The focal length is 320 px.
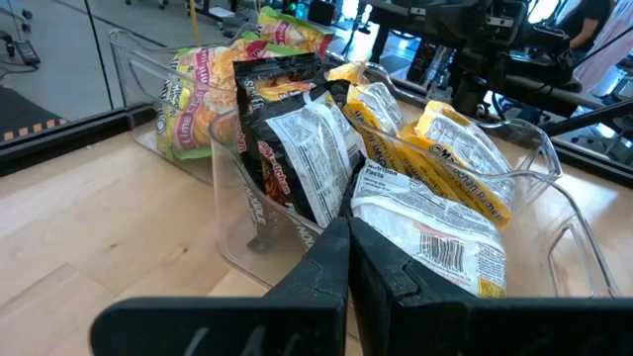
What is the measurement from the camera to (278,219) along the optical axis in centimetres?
25.1

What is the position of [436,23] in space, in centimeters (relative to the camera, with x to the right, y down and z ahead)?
(18.9, -25.3, 51.0)

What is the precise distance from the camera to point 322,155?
0.239 meters

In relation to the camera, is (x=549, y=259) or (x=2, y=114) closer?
(x=549, y=259)

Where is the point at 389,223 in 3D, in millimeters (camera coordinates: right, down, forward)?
(48, 29, 218)

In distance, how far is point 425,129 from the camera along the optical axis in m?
0.344

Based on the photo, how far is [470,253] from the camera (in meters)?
0.213

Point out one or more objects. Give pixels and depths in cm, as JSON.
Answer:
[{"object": "brown packets", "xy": [296, 148], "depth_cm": 22.2}]

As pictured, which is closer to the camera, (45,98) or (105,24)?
(45,98)

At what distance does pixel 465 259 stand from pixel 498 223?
156 millimetres

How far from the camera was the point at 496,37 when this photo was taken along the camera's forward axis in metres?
0.498

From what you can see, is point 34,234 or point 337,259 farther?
point 34,234

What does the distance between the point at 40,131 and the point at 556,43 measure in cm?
86.2

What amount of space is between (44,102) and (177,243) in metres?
2.190

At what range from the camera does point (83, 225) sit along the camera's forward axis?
0.786 ft

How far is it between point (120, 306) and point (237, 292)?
20.7 cm

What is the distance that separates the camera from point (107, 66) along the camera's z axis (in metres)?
2.299

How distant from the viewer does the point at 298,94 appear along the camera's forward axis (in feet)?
0.810
